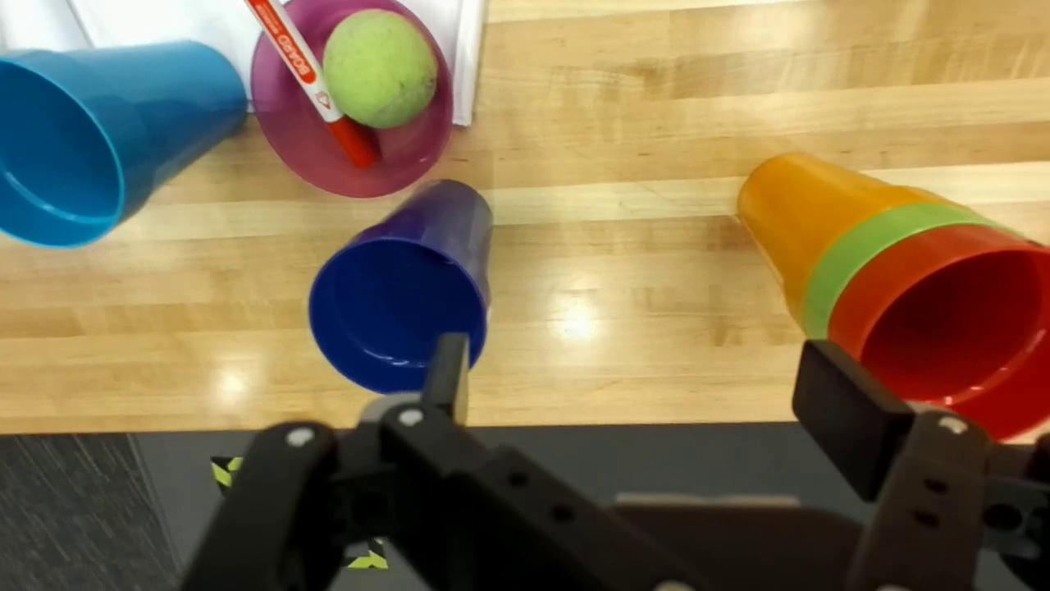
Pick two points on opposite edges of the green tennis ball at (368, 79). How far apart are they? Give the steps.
Real size ≈ 6.1 cm
Opposite edges: (340, 108), (418, 30)
Apparent size = √((418 - 340)² + (108 - 30)²) = 110 px
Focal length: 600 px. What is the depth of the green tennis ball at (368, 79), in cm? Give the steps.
Depth = focal length × real size / apparent size = 600 × 6.1 / 110 = 33.3 cm
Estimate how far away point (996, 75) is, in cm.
36.7
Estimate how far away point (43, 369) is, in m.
0.498
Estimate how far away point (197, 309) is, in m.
0.466
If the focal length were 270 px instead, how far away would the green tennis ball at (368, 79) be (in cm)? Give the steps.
Depth = focal length × real size / apparent size = 270 × 6.1 / 110 = 15.0 cm
